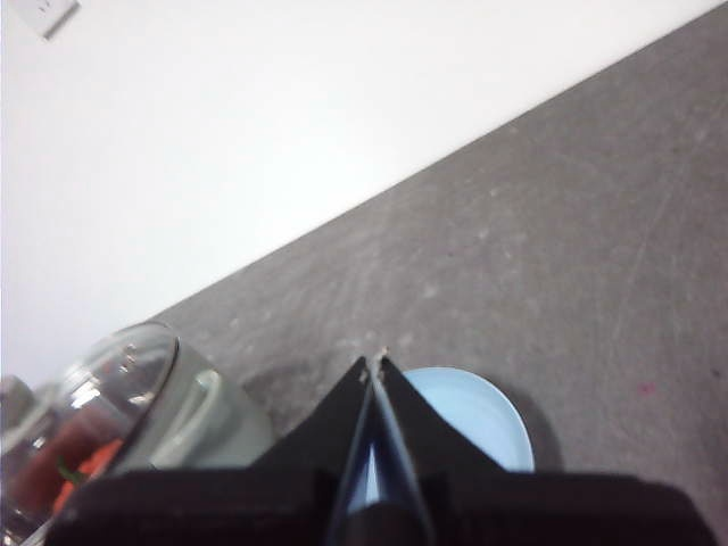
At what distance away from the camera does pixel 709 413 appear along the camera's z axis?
10.67 inches

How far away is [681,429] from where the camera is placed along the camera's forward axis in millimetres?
273

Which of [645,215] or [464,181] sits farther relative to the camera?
[464,181]

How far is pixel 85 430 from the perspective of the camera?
1.557 ft

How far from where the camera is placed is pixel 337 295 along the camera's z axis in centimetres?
63.6

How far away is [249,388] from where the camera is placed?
0.580 m

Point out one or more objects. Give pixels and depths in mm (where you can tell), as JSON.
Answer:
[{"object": "white wall", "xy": [229, 137], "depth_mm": 815}, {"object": "grey tabletop", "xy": [546, 228], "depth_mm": 481}, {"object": "orange pumpkin", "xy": [68, 471], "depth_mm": 432}, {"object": "glass lid", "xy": [108, 393]}, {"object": "steamer", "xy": [222, 427], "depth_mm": 360}, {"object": "blue plate", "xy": [478, 427], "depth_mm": 343}]

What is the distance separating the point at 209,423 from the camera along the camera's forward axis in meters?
0.330

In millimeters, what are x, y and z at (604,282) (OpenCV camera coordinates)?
(173, 8, 385)

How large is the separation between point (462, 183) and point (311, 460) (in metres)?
0.619

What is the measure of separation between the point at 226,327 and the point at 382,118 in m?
0.390

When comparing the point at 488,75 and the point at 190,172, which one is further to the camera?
the point at 190,172

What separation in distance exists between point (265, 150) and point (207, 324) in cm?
29.4

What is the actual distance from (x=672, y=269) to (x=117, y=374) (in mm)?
468

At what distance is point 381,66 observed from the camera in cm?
72.4

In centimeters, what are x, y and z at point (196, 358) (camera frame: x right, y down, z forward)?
(-13.9, 6.9, 40.3)

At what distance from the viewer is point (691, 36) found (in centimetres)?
60.6

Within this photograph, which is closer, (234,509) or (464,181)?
(234,509)
